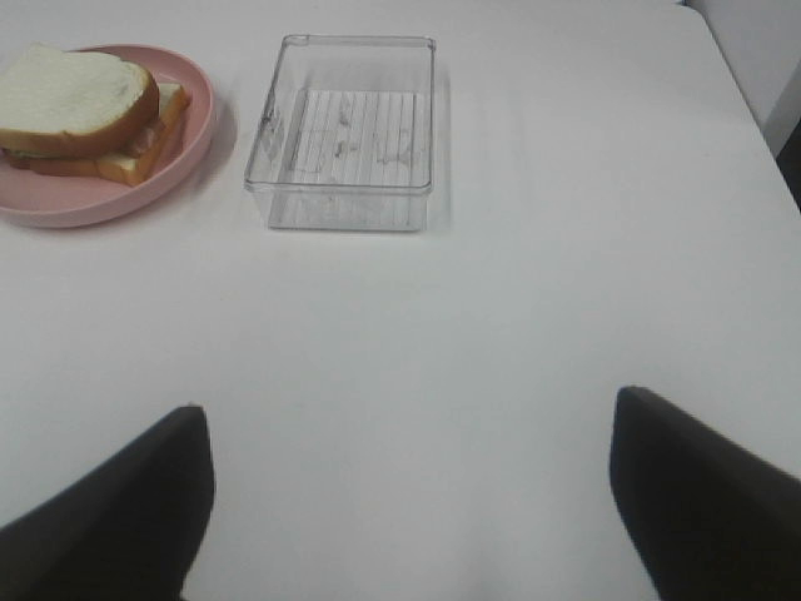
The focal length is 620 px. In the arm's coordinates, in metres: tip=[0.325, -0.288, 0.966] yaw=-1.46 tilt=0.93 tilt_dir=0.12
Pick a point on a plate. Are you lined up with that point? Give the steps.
Plate: pixel (119, 188)
Going straight down, the gripper lands at: (396, 592)
Gap right in the picture ≈ -0.217 m
Gap up in the picture ≈ 0.288 m
Picture right, in the arm's axes = (cos(yaw), sin(yaw)) = (cos(-1.46), sin(-1.46)) = (0.111, -0.994)
Picture up, in the arm's axes = (-sin(yaw), cos(yaw)) = (0.994, 0.111)
Move = gap right * picture right + gap up * picture up = -0.217 * (0.111, -0.994) + 0.288 * (0.994, 0.111) = (0.262, 0.248) m
New position = tip + move = (0.325, -0.288) + (0.262, 0.248) = (0.587, -0.040) m
Length of the move = sqrt(0.262^2 + 0.248^2) = 0.361 m
Lined up (within 0.02 m)? 0.361 >= 0.02, so no
